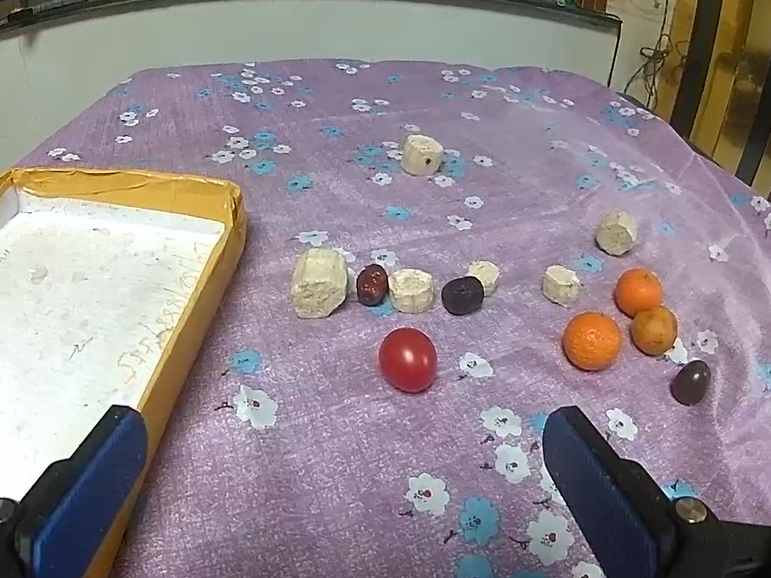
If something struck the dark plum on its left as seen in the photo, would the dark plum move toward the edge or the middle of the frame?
the edge
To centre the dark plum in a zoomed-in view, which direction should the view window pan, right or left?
right
